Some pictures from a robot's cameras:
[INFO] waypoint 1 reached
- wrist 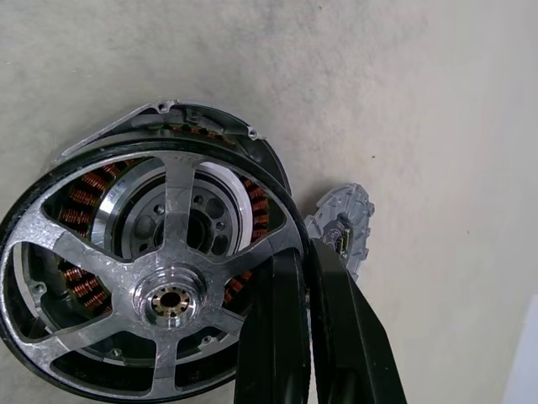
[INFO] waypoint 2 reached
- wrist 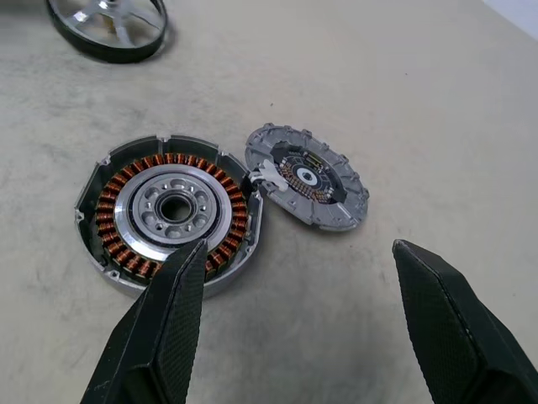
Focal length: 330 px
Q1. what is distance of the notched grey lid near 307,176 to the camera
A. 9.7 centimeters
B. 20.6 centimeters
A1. B

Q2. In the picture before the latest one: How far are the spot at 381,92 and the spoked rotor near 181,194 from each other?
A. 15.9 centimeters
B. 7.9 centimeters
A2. A

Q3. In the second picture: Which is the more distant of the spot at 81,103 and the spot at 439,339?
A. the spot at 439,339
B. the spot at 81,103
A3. B

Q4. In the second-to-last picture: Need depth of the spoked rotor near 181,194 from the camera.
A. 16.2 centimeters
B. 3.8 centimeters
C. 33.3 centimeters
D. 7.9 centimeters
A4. D

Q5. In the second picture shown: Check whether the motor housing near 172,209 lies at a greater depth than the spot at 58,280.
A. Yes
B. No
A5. A

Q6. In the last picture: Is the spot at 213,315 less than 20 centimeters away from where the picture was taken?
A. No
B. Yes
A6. B

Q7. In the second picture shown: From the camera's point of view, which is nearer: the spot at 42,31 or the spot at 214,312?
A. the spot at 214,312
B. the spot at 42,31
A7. A

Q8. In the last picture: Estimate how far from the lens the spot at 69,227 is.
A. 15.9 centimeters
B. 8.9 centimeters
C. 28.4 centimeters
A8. A

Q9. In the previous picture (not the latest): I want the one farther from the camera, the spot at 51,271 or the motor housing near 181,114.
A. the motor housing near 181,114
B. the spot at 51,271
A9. A

